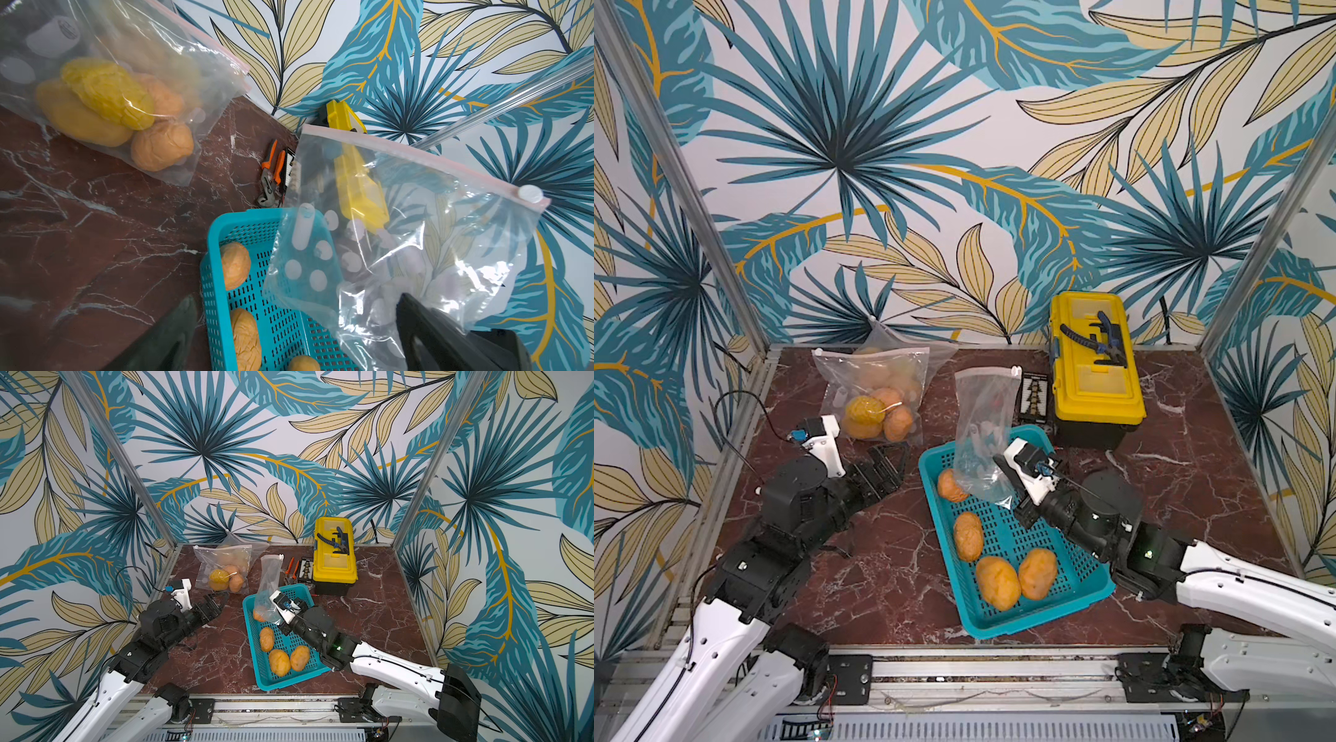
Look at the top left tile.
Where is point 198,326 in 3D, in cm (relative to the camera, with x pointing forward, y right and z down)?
(29.2, -13.7, 18.8)

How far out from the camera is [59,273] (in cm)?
21.8

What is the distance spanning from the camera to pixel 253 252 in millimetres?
403

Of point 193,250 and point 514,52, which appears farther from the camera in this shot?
point 514,52

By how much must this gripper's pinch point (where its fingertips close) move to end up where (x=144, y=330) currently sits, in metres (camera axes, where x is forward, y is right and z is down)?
(0.155, -0.184, 0.115)

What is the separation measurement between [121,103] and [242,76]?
0.598 feet

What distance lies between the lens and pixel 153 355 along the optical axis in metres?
0.07

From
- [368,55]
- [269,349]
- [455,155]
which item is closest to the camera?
[269,349]

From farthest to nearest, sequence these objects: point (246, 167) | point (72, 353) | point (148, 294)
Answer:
1. point (246, 167)
2. point (148, 294)
3. point (72, 353)

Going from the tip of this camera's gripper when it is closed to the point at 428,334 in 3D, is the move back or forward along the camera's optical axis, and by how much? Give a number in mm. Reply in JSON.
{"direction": "back", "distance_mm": 22}

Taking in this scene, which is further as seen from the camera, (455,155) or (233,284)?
(455,155)

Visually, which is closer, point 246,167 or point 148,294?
point 148,294

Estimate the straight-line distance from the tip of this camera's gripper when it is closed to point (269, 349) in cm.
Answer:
34.0

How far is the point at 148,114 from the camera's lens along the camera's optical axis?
0.25 m

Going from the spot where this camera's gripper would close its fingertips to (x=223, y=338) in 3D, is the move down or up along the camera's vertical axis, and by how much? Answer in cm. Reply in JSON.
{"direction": "down", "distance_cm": 9.8}

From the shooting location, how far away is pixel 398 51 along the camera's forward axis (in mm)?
553

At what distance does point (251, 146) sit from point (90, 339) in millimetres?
398

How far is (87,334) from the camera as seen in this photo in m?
0.22

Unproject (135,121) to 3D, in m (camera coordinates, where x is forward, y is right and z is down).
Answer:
(0.248, -0.192, -0.071)

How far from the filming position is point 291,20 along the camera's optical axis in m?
0.47

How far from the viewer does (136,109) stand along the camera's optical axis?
0.788ft

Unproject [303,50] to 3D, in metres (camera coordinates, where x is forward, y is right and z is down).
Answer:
(0.527, 0.019, -0.317)

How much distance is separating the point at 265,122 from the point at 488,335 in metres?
0.57

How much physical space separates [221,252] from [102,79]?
0.750 ft

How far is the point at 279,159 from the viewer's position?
1.833 feet

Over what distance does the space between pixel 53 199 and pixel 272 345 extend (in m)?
0.36

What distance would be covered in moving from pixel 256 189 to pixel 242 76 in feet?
0.72
